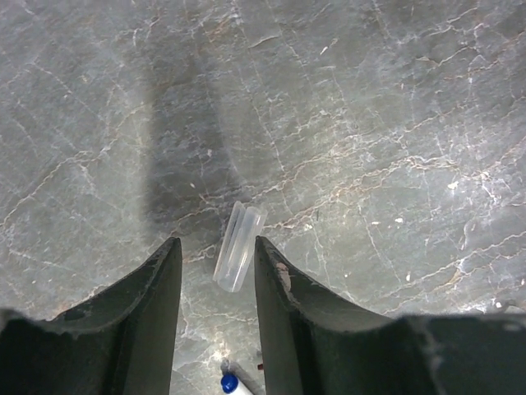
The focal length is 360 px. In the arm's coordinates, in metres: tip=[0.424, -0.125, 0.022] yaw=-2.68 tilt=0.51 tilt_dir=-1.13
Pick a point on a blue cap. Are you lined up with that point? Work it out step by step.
Blue cap: at (232, 378)
Spot straight below the gripper: (217, 232)
Gap right in the picture ≈ 0.006 m
Gap up in the picture ≈ -0.086 m
Picture right, in the arm's axes = (cos(yaw), sin(yaw)) = (cos(-2.68), sin(-2.68)) = (-0.895, -0.445)
Picture up, in the arm's axes = (-sin(yaw), cos(yaw)) = (0.445, -0.895)
Move = gap right × picture right + gap up × picture up = 0.006 × (-0.895, -0.445) + (-0.086) × (0.445, -0.895) = (-0.044, 0.074) m
Target = tip + move = (0.424, -0.125) + (-0.044, 0.074) = (0.380, -0.051) m
Length of the move = √((-0.044)² + 0.074²) = 0.086 m
Lined up (within 0.02 m)? 0.086 ≥ 0.02, so no
